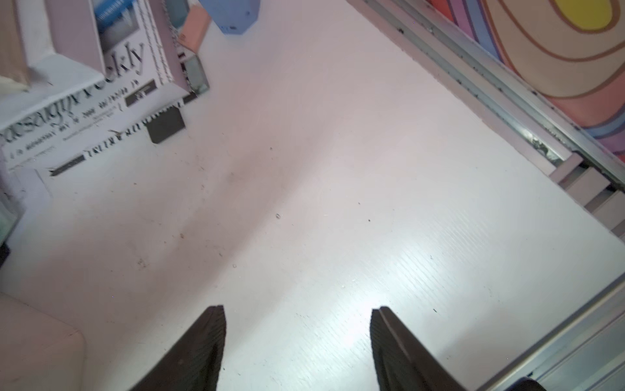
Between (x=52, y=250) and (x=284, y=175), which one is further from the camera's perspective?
(x=52, y=250)

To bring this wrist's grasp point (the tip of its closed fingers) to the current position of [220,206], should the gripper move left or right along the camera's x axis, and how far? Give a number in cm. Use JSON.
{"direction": "left", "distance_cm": 10.0}

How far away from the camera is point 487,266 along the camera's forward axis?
0.697 ft

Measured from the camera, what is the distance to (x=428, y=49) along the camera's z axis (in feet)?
0.738

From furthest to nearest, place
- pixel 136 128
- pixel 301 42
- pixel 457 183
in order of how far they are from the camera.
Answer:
pixel 136 128
pixel 301 42
pixel 457 183

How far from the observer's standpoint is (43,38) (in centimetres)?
18.4

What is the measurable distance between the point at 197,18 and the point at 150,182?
19.3cm

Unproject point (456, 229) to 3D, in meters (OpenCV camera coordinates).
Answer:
(0.152, 0.031, 0.217)

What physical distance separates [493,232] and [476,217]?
0.020m

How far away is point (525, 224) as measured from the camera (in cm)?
20.7

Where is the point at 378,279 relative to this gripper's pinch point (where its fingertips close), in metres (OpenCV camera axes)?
(0.078, 0.032, 0.135)

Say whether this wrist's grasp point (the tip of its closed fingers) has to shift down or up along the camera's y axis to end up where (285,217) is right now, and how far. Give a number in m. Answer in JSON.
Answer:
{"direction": "up", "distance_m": 0.028}

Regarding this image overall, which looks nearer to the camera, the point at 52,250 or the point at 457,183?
the point at 457,183

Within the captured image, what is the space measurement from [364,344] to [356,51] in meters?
0.291

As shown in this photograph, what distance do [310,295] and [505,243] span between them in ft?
0.654

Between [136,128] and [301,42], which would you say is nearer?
[301,42]

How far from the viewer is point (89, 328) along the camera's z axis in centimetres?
29.7

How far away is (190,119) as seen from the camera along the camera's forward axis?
10.57 inches

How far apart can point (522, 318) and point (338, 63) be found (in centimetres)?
29.7

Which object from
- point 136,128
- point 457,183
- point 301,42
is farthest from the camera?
point 136,128

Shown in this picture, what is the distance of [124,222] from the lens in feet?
0.940

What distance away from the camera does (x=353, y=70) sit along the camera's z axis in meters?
0.234

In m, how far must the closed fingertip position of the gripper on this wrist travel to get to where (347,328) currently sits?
0.170

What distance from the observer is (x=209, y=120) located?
0.264 m

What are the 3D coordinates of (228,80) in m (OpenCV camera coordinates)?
(-0.089, -0.127, 0.259)

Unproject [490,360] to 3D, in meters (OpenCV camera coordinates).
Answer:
(0.183, 0.150, 0.213)

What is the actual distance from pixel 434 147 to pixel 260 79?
201mm
